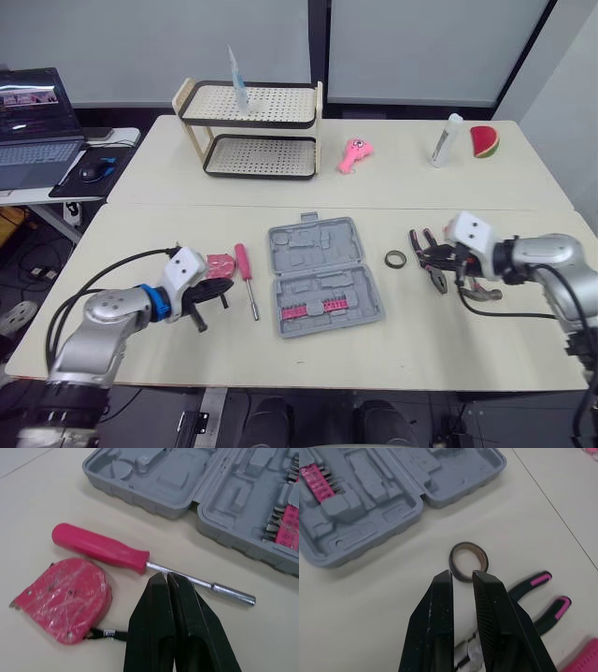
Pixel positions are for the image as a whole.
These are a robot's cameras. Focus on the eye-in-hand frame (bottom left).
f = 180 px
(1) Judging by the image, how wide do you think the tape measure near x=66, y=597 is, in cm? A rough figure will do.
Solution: approximately 6 cm
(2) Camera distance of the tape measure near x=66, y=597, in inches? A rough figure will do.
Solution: approximately 5 in
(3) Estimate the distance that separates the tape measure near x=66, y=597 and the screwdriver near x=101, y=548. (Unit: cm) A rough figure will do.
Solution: approximately 4 cm
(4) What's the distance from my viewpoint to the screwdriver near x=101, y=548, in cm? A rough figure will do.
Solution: approximately 15 cm
